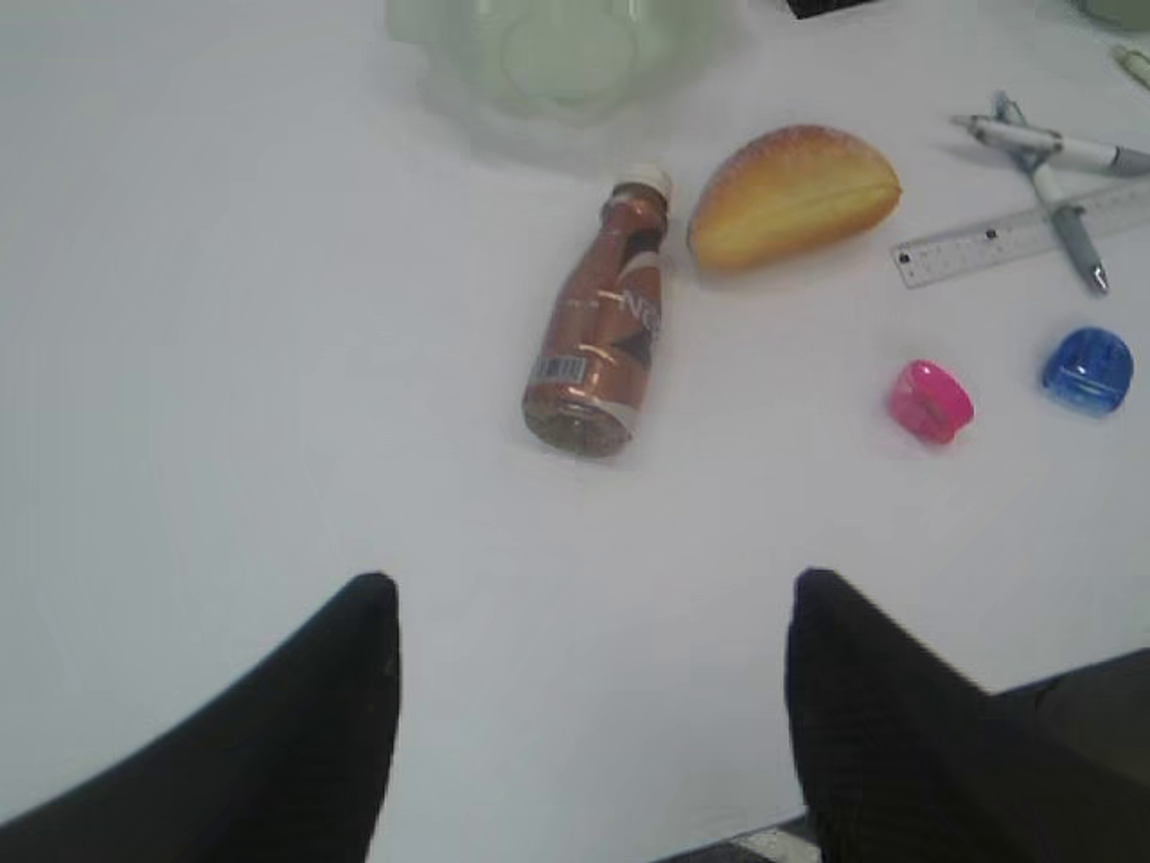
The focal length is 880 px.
Q1. The blue pencil sharpener at pixel x=1088, y=376 is not as close as the bottle at pixel x=593, y=367 to which side edge of the photo, right or left?
A) left B) right
A1. A

Q2. Reading the photo row by row from the top, which of the bottle at pixel x=593, y=367 or the bread at pixel x=804, y=187 would you reach first?
A) the bread B) the bottle
A2. A

Q3. To hold on to the blue pencil sharpener at pixel x=1088, y=376 for as long as possible while panning, which way should the camera go, right or left?
A) left B) right
A3. B

Q4. If both sat the same distance from one lamp, which of the pink pencil sharpener at pixel x=928, y=403 or the bread at pixel x=804, y=187 would cast the smaller shadow?
A) the pink pencil sharpener B) the bread
A4. A

Q5. If detections are sorted by top-left-origin y in ascending order, which comes first, the bread at pixel x=804, y=187 or the bottle at pixel x=593, y=367?
A) the bottle B) the bread
A5. B

